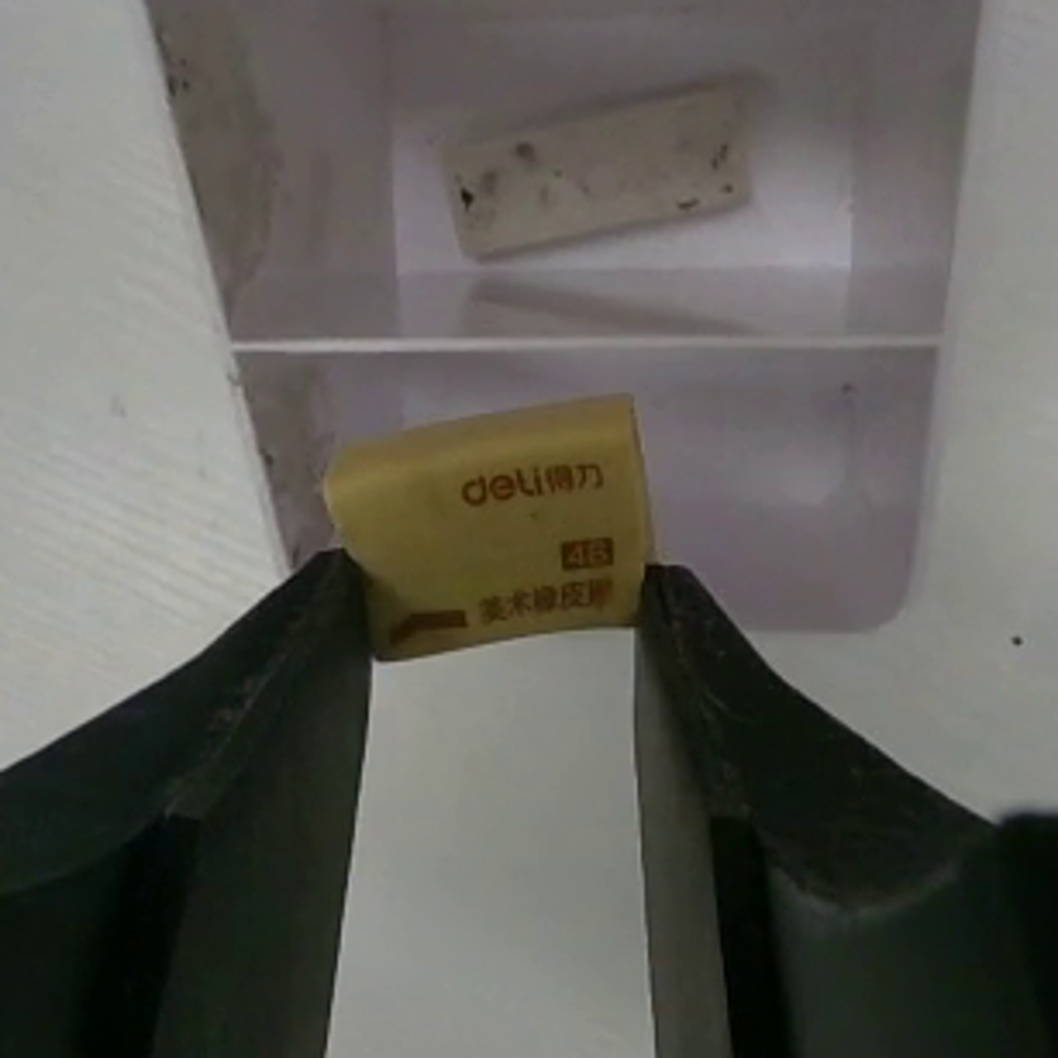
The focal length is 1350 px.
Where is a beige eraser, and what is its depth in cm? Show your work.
Location: (497, 525)
Endpoints: (347, 550), (647, 506)
Size in the image = sqrt((647 - 347)**2 + (550 - 506)**2) = 303 px
Real size ~ 3.3 cm
Distance from the camera = focal length * real size / size in the image = 1350 * 3.3 / 303 = 14.7 cm
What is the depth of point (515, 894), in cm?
28.9
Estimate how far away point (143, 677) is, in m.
0.289
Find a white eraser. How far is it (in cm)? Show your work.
Location: (649, 156)
Endpoints: (454, 199), (741, 142)
Size in the image = sqrt((741 - 454)**2 + (199 - 142)**2) = 293 px
Real size ~ 5.3 cm
Distance from the camera = focal length * real size / size in the image = 1350 * 5.3 / 293 = 24.4 cm
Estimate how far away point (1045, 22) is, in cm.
24.0
